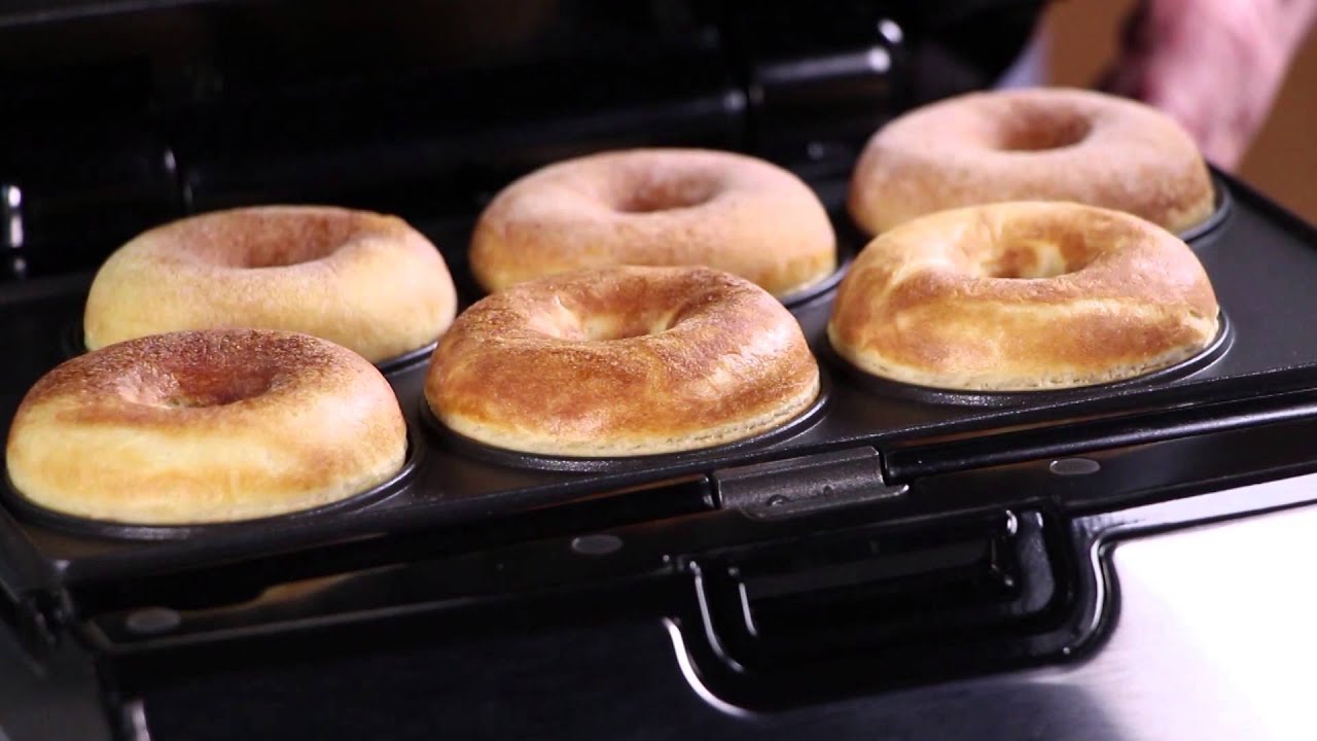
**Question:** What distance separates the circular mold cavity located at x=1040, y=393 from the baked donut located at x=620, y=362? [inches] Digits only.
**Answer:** 3.3

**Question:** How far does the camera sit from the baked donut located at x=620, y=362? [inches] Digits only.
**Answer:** 18.1

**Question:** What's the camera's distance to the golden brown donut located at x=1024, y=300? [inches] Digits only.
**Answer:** 18.8

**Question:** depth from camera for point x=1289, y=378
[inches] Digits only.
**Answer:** 18.5

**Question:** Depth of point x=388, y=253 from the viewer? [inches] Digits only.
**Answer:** 20.3

